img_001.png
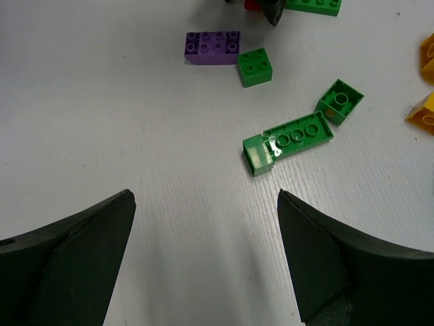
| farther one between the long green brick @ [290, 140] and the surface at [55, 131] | surface at [55, 131] |
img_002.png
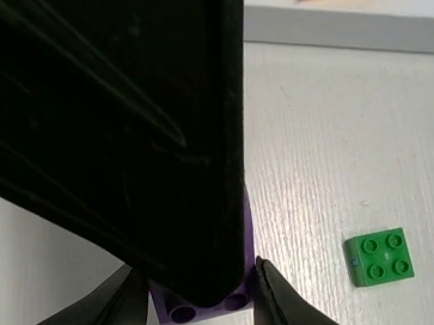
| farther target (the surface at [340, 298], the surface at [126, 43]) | surface at [340, 298] |
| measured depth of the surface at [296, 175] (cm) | 31 |
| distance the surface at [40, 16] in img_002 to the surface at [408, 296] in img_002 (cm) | 29 |
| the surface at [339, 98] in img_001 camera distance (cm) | 27 |
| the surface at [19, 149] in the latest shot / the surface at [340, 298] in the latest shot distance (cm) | 26 |
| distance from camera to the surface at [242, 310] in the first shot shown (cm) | 24 |
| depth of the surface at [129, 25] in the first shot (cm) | 35 |
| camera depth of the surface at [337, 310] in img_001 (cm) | 8 |
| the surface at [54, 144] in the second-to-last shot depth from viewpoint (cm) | 32 |
